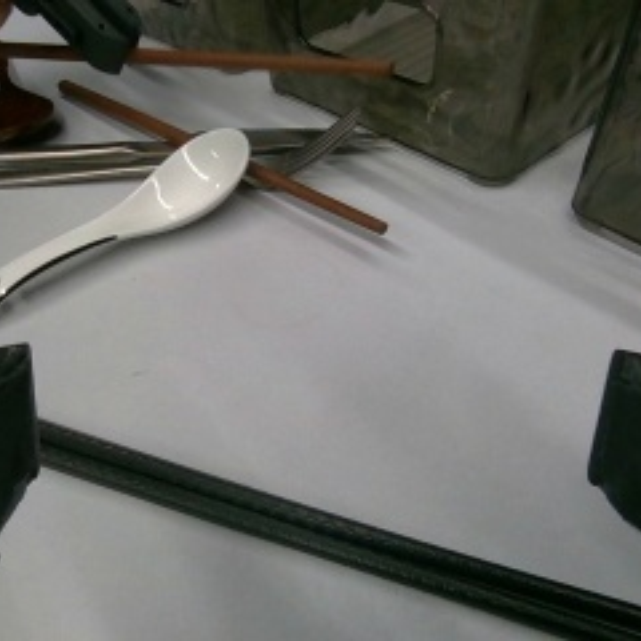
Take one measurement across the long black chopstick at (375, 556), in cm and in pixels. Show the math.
Physical size ≈ 1.0 cm
Edge pixels: (370, 573), (383, 533)
Size in pixels = √((383 − 370)² + (573 − 533)²) = 42 px
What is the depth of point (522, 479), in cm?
14.7
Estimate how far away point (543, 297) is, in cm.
18.7
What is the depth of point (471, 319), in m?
0.185
